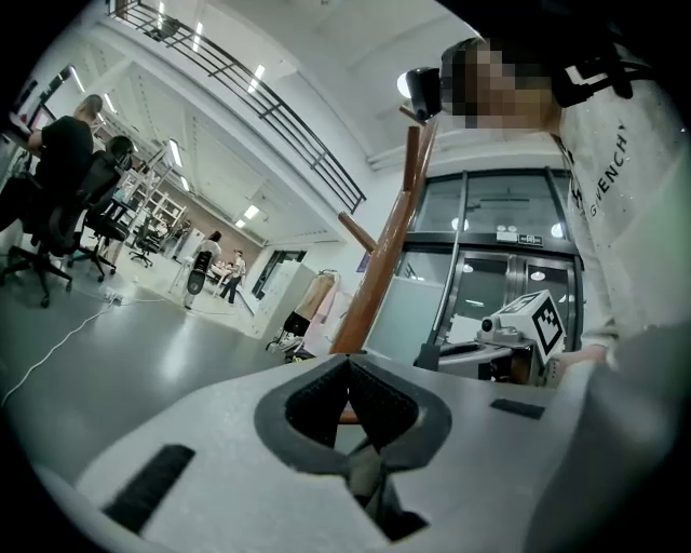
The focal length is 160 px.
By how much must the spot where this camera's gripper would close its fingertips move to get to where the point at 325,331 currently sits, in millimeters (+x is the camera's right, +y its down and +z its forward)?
(-300, 704, 2035)

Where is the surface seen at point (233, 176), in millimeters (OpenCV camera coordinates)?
(-2634, -2310, 2998)

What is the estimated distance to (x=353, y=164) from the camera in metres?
3.534

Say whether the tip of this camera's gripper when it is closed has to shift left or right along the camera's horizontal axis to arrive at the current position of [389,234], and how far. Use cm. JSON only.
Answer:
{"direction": "right", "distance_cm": 4.4}

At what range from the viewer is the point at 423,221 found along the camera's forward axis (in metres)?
3.038

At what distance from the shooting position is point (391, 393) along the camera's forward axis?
0.217 ft

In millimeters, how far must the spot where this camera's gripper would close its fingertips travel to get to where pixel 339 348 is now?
58

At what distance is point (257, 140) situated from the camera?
1.952m

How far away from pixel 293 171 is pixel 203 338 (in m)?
3.141

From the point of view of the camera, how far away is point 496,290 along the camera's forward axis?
1689mm

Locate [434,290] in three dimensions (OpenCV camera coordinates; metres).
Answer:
(1.308, 0.216, 2.260)

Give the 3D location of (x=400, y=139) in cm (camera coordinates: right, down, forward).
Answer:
(129.9, -333.4, 320.8)

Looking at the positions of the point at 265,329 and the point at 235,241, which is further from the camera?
the point at 235,241

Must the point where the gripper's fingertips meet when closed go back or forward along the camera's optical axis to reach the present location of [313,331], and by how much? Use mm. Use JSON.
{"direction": "forward", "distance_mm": 1982}

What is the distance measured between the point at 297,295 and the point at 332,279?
110.9 cm

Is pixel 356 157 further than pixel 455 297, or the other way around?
pixel 356 157

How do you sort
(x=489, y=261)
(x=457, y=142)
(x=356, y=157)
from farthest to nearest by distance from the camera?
(x=356, y=157)
(x=457, y=142)
(x=489, y=261)

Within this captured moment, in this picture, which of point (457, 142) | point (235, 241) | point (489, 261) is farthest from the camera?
point (235, 241)

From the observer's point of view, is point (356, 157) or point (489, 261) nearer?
point (489, 261)

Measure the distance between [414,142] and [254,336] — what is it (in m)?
3.633

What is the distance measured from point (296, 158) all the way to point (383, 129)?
2406 mm

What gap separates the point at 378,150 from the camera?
3686mm

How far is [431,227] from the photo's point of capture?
285.7cm

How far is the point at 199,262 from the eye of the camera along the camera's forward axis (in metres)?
2.330

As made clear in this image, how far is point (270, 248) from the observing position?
5.792 metres

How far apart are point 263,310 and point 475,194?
16.124 feet

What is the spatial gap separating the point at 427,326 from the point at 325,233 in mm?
2942
